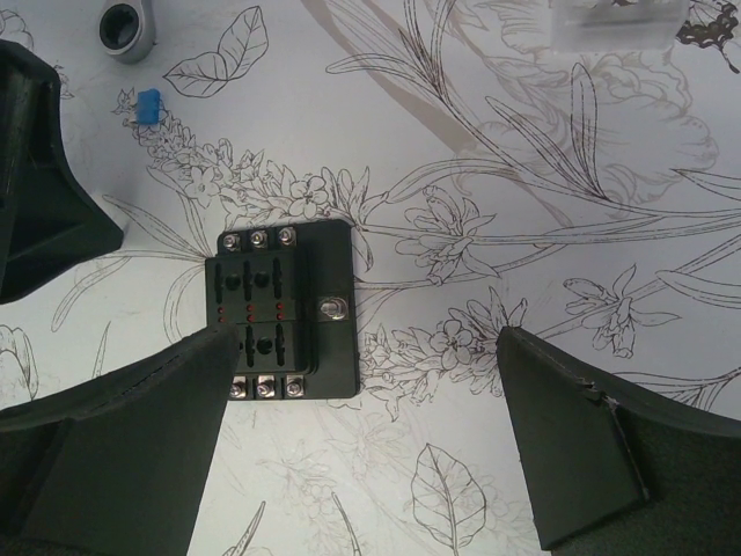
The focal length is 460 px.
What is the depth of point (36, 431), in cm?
5.8
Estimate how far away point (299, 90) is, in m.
0.23
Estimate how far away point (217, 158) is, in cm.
24.4
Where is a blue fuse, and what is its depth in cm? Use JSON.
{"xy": [147, 99], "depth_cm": 25.4}
